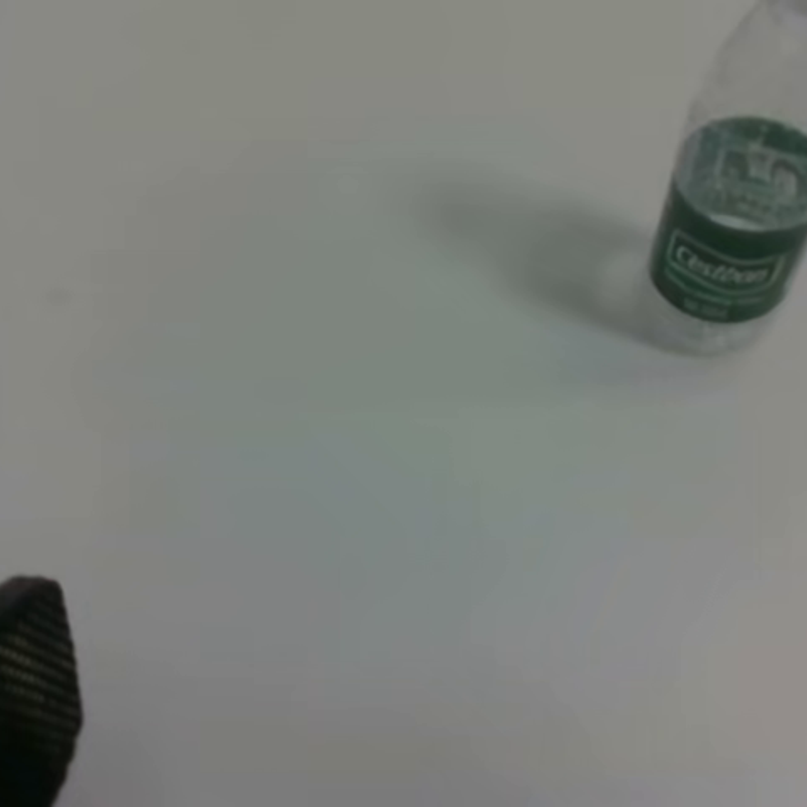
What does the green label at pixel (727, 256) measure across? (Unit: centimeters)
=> 5.2 centimeters.
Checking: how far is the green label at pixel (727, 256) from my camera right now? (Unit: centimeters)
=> 37.8 centimeters.
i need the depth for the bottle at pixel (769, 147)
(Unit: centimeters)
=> 34.3 centimeters.
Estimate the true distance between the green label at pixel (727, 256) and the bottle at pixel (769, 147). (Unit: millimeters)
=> 47 millimeters.
